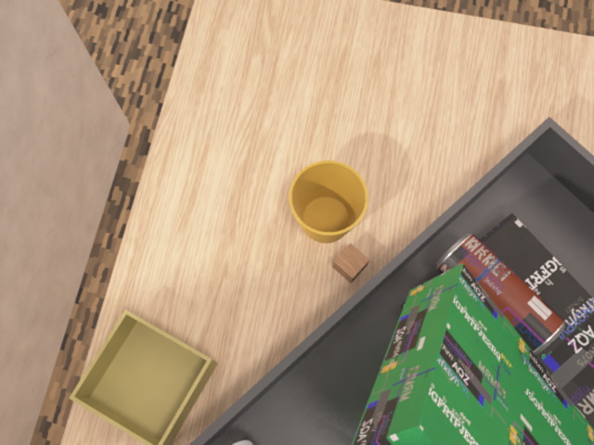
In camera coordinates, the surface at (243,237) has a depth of 0.737 meters.
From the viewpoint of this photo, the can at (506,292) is 0.631 meters away.
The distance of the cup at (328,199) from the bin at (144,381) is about 0.292 meters.
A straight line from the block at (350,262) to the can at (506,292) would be 0.167 meters long.
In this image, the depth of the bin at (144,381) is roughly 0.685 meters.
